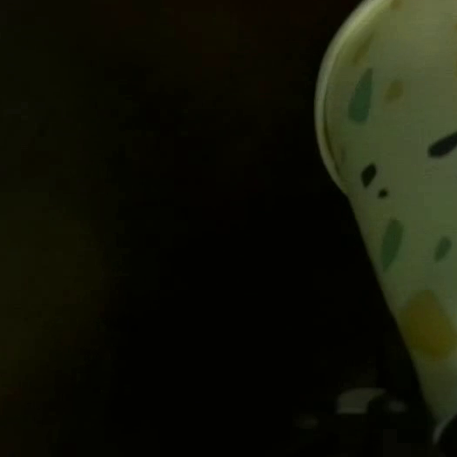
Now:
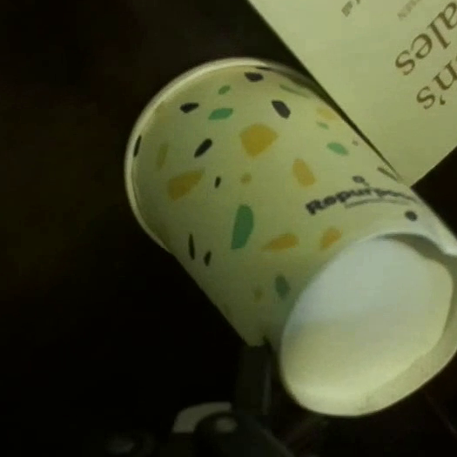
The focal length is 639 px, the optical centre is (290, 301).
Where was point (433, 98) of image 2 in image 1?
out of view
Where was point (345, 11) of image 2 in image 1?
out of view
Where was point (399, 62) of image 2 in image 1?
out of view
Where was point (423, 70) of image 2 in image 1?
out of view
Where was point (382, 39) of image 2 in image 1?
out of view
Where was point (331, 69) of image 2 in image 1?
out of view
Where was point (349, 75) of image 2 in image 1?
out of view
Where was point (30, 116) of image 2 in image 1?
out of view
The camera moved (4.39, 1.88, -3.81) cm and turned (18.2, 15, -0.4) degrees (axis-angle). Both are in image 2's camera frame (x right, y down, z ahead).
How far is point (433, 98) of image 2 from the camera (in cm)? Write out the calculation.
In image 1: out of view, so can't triangulate
Depth by eye ~ 24.3 cm
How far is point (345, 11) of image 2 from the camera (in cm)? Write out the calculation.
In image 1: out of view, so can't triangulate
Depth by eye ~ 21.2 cm
